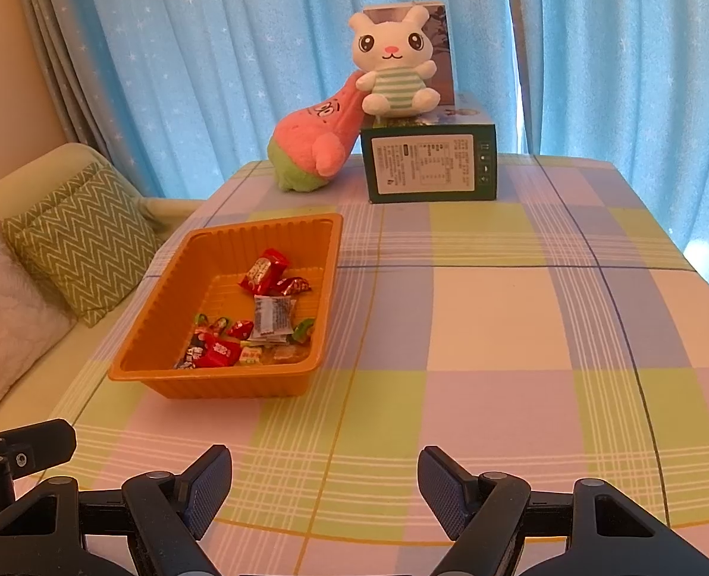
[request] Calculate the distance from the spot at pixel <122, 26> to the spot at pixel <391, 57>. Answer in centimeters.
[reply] 105.7 centimetres
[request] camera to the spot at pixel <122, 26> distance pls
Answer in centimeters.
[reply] 111.0 centimetres
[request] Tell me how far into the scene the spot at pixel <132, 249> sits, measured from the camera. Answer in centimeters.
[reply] 123.2 centimetres
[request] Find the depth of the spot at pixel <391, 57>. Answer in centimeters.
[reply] 60.9 centimetres
